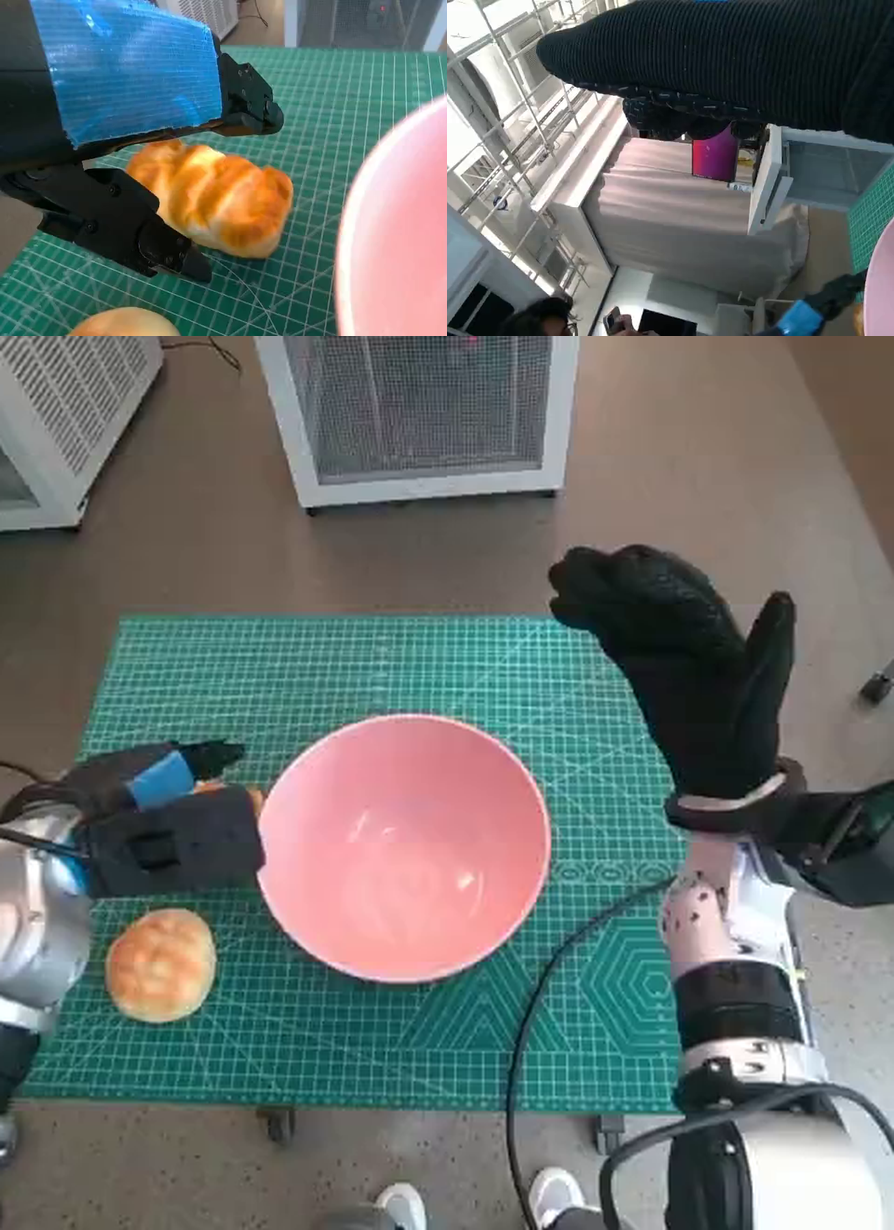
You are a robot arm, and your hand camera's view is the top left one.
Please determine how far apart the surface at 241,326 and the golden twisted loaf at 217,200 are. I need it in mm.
68 mm.

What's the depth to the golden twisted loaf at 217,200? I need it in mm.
147 mm.

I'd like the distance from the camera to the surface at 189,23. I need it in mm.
74 mm.

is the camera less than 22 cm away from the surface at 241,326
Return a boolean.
True

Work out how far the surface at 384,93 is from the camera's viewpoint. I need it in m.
0.236 m.

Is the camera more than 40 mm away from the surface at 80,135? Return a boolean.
True

